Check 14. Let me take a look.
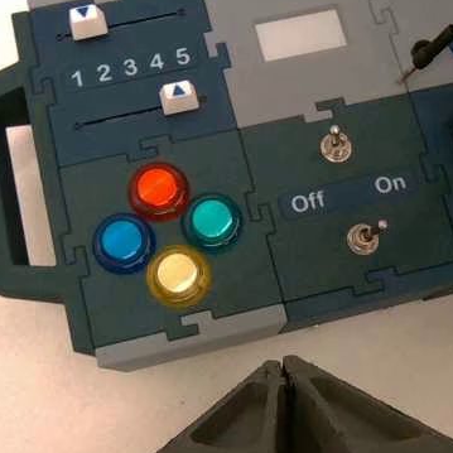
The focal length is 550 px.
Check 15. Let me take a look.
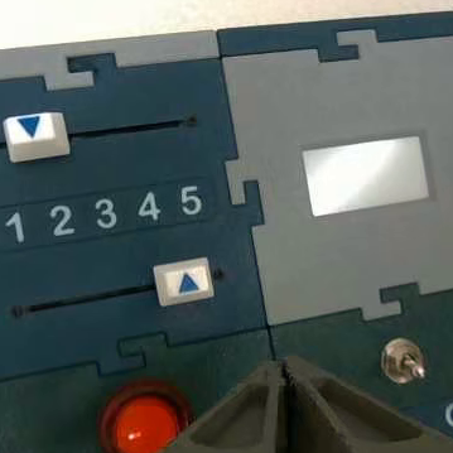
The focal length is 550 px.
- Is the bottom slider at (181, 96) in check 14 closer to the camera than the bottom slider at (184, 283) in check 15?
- no
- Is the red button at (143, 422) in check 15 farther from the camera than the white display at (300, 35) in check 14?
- no
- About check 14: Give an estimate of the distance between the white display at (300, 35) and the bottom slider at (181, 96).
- 82 mm
